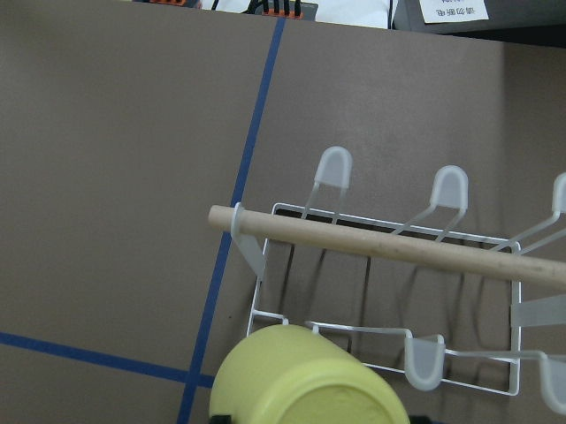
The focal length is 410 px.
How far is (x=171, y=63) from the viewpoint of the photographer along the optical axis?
46.5 cm

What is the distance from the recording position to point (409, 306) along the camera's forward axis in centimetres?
36.7

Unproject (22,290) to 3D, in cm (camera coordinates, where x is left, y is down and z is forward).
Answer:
(25.1, 7.6, 39.1)

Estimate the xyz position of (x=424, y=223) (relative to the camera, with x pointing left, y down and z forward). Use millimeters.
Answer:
(-135, 13, 392)

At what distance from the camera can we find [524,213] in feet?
1.28

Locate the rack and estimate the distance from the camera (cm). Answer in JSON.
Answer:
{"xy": [333, 166], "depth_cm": 24.5}

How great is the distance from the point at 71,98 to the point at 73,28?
3.88 inches

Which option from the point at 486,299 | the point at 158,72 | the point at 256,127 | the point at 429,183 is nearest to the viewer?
the point at 486,299

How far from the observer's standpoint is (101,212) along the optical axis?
0.41m

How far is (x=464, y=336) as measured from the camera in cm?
35.7

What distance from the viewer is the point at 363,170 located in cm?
41.3

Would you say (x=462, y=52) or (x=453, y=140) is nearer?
(x=453, y=140)

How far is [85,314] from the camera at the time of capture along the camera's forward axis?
38.1 centimetres

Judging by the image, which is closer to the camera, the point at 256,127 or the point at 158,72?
the point at 256,127

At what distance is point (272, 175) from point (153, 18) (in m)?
0.25

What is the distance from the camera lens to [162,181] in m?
0.42

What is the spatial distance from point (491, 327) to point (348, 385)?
275mm

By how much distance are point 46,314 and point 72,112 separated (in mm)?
218
